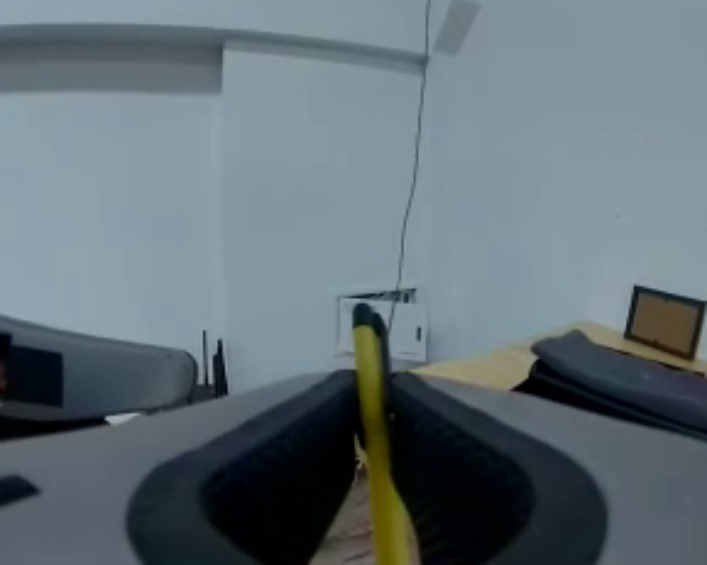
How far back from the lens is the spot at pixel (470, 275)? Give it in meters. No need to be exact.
1.15 meters
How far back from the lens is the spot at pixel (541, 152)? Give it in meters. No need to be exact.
0.82 meters
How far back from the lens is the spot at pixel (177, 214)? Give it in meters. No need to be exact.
1.04 meters
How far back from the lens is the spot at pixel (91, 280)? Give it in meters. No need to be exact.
1.00 meters
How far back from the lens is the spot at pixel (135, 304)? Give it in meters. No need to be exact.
1.06 meters
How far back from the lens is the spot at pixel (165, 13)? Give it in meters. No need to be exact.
0.75 meters
